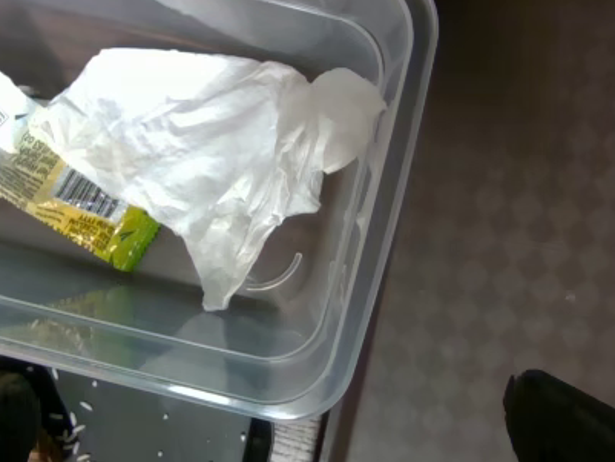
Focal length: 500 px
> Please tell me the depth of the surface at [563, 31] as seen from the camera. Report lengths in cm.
Estimated at 23.1 centimetres.
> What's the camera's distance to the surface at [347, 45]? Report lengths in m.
I'd say 0.182 metres.
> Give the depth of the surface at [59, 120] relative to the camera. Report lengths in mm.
206 millimetres.
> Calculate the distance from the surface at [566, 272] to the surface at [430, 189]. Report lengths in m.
They're about 0.073 metres apart.
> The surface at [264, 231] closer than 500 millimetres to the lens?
yes
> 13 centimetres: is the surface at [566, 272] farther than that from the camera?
yes
